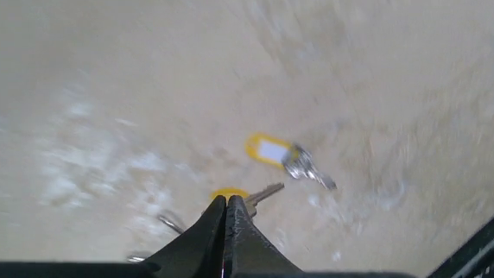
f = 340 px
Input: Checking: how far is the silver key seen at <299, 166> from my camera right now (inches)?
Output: Somewhere near 11.4 in.
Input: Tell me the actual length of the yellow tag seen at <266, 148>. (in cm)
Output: I'd guess 3.5 cm.
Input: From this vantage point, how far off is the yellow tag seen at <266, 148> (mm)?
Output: 287 mm, roughly.
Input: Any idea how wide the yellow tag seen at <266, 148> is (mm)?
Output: I'd put it at 23 mm.
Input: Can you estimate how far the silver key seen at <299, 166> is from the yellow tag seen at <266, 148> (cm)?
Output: They're about 3.2 cm apart.
